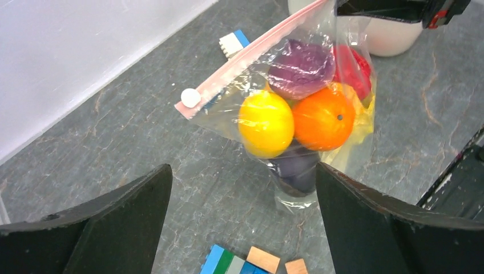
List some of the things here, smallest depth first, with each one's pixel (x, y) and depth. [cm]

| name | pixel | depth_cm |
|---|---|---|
| purple onion | [301, 69] | 24.9 |
| yellow lemon | [265, 121] | 25.9 |
| red plastic-wrapped item | [301, 95] | 26.5 |
| orange fruit | [324, 120] | 27.1 |
| wooden block | [256, 256] | 39.5 |
| blue and white block | [230, 44] | 59.8 |
| blue toy block | [241, 37] | 60.2 |

